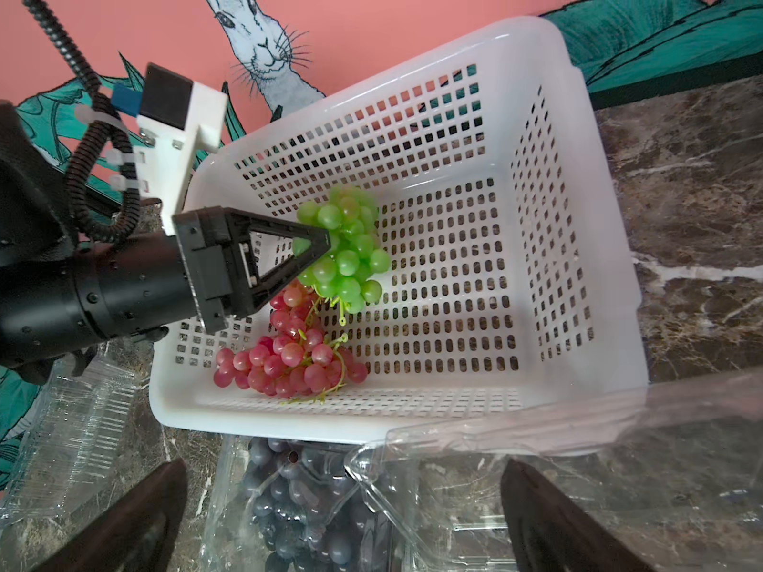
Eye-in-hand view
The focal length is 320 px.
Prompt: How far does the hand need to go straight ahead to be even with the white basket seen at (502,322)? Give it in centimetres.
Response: roughly 16.4 centimetres

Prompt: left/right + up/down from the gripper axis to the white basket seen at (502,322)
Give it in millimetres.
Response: right: 131 millimetres, then down: 49 millimetres

